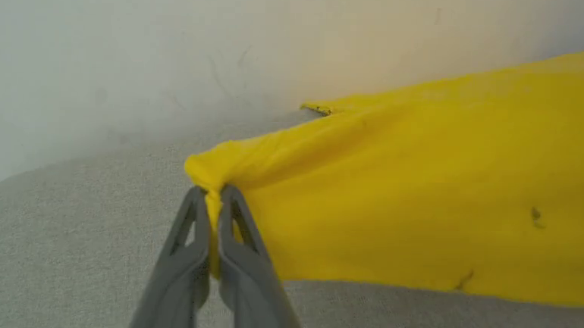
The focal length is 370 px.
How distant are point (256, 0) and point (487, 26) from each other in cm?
28.0

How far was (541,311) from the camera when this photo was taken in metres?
0.218

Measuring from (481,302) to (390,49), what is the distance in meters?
0.333

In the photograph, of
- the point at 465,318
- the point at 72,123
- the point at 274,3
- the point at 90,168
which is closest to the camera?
the point at 465,318

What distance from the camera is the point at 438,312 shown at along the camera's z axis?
221 mm

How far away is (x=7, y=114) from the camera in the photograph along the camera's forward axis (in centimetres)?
43.3

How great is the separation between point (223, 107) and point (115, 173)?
195 millimetres

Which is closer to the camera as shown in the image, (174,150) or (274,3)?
(174,150)

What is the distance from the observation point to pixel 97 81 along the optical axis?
1.402ft

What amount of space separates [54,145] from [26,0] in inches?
8.44

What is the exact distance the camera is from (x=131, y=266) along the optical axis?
0.838 ft

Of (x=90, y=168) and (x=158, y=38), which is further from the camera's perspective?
(x=158, y=38)

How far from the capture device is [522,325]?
0.702 ft

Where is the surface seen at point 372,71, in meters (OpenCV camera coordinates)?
(0.100, -0.118, 0.497)

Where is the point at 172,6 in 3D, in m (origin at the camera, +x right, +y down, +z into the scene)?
(-0.126, -0.169, 0.381)

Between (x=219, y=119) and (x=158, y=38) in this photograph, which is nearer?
(x=158, y=38)

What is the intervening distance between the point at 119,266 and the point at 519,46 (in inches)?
20.78

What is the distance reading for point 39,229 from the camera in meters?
0.292

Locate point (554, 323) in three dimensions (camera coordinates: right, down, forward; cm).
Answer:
(13.0, 8.0, 21.3)

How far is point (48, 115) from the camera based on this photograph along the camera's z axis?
1.468ft

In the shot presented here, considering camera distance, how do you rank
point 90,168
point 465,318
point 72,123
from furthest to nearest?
point 72,123 > point 90,168 > point 465,318

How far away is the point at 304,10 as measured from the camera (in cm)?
41.6

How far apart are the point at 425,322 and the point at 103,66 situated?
0.403m
